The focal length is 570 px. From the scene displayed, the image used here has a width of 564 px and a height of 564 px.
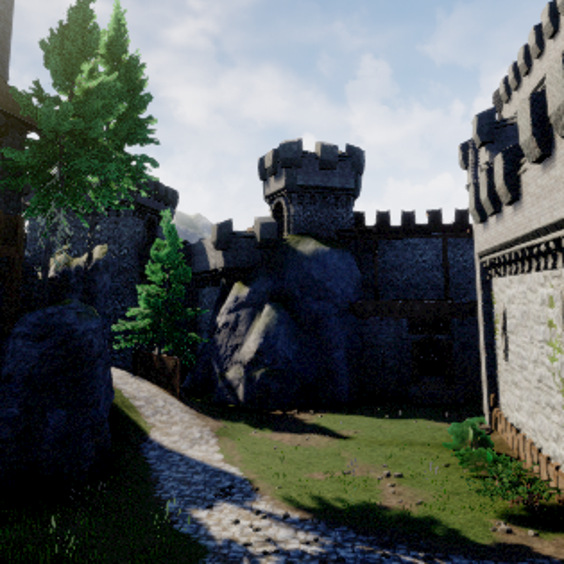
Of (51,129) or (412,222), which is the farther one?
(412,222)

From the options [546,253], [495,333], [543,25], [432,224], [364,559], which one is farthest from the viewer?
[432,224]

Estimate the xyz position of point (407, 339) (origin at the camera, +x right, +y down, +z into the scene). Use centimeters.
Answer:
(785, 336, 3648)

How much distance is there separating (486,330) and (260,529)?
15.9 m

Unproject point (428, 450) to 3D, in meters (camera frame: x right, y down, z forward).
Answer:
(6.14, 6.81, 25.00)

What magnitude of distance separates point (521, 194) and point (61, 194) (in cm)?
1635

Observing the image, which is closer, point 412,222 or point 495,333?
point 495,333

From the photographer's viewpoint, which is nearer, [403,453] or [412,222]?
[403,453]

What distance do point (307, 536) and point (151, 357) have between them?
20495 millimetres

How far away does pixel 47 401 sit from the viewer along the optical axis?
20.1 metres

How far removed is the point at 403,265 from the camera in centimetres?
4354

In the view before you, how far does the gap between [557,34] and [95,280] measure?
29477mm

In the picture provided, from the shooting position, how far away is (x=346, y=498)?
769 inches

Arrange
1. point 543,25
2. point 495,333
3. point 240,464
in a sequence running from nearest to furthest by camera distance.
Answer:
point 240,464, point 495,333, point 543,25

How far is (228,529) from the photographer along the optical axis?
17.3 m

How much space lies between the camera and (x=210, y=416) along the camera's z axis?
99.2 ft

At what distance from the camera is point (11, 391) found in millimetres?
19304

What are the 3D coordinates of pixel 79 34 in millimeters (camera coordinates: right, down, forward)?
(-8297, -10164, 22433)

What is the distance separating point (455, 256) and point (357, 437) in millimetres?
20709

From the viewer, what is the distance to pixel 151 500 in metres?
19.6

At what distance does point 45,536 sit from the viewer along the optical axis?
1617 centimetres

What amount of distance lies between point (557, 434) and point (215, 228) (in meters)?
27.1

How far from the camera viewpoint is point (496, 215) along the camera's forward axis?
23.6 m
